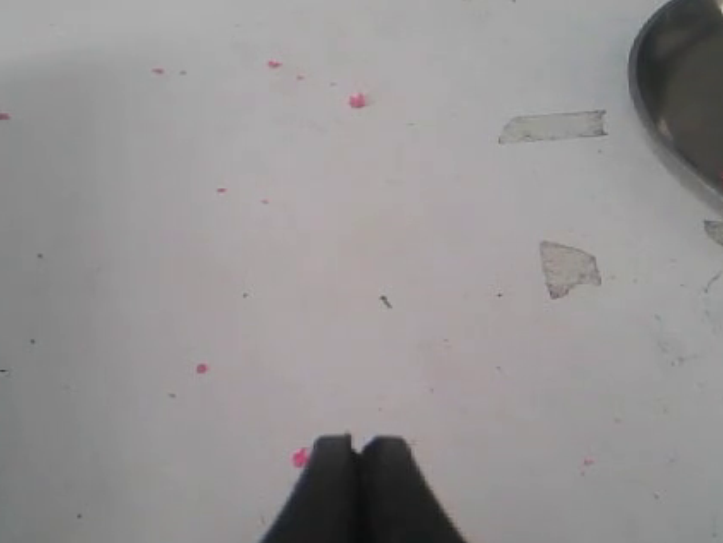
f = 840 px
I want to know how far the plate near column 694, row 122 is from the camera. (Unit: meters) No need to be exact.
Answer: around 0.39 m
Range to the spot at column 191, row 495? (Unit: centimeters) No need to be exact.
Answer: around 26 cm
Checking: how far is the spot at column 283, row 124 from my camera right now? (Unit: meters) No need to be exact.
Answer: around 0.40 m
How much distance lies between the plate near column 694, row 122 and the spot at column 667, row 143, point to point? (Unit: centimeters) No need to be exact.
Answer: around 3 cm
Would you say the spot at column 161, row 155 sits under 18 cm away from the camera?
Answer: no
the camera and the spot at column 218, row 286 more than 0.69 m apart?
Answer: no
